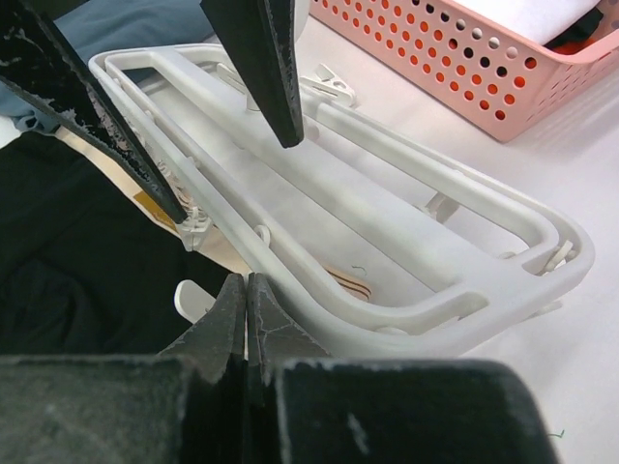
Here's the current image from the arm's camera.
- Suppose the black fabric at (17, 263) moved straight down the image without any sideways drift. Would it end up in the left half of the frame?
= yes
- Suppose the lens faces south horizontally: is the black fabric at (17, 263) more to the east or west of the image centre?
= east
